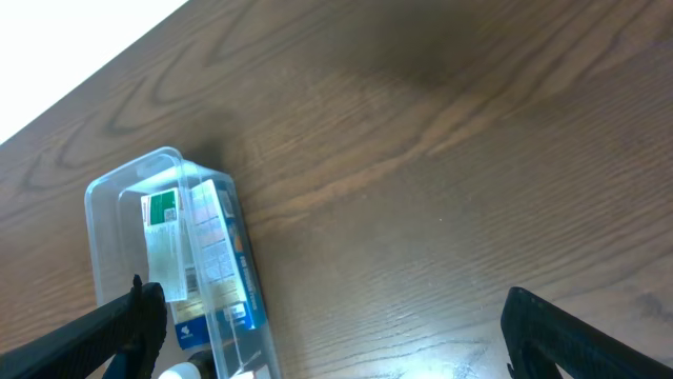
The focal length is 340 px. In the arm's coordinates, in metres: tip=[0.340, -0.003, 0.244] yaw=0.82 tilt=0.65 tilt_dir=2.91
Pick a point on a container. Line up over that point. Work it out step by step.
Container: pixel (190, 235)
Going straight down, the gripper lands at: (425, 255)
Offset right in the picture ≈ -0.239 m
Offset up in the picture ≈ 0.017 m
Picture right, in the arm's axes = (cos(yaw), sin(yaw)) = (cos(0.82), sin(0.82)) = (0.682, 0.731)
Picture up, in the arm's axes = (-sin(yaw), cos(yaw)) = (-0.731, 0.682)
Move = offset right · picture right + offset up · picture up = -0.239 · (0.682, 0.731) + 0.017 · (-0.731, 0.682) = (-0.175, -0.163) m
New position = tip + move = (0.340, -0.003) + (-0.175, -0.163) = (0.165, -0.166) m
Distance to move = √((-0.175)² + (-0.163)²) = 0.239 m
Lined up before the move (within 0.02 m)? 0.239 ≥ 0.02, so no
